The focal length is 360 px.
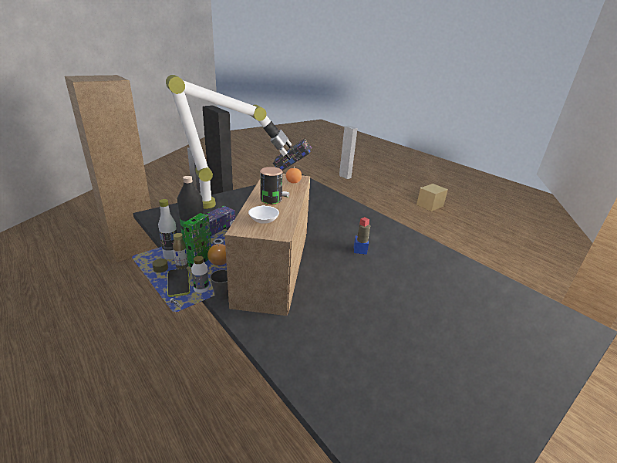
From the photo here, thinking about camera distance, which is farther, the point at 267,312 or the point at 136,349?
the point at 136,349

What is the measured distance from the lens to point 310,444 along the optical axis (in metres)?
1.596

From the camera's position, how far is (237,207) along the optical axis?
5.880ft

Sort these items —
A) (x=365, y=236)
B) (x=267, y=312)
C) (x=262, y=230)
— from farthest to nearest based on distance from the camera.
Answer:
1. (x=365, y=236)
2. (x=267, y=312)
3. (x=262, y=230)

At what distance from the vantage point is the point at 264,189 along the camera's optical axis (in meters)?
1.191

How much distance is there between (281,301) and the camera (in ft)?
3.678

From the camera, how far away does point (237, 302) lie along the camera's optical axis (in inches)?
45.04

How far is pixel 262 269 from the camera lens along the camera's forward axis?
1.070 meters

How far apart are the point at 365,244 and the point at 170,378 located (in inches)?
48.34

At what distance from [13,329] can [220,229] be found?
4.915 ft

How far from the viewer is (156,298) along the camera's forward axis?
236.0 centimetres

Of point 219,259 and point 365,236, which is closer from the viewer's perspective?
point 219,259

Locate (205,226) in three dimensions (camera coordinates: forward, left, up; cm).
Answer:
(131.5, 37.6, 1.8)

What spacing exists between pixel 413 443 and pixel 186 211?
3.280ft

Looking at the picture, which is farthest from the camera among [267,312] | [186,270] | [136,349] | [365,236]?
[136,349]

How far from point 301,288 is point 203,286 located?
334 millimetres

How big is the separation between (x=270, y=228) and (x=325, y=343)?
37.4cm

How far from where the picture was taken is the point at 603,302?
2026 millimetres

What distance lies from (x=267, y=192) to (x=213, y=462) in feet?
3.827

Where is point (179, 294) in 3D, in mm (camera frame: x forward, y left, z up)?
(1193, 428, -208)

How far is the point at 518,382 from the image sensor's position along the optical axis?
0.979m

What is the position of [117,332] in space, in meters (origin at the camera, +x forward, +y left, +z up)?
(2.088, 1.106, -0.583)
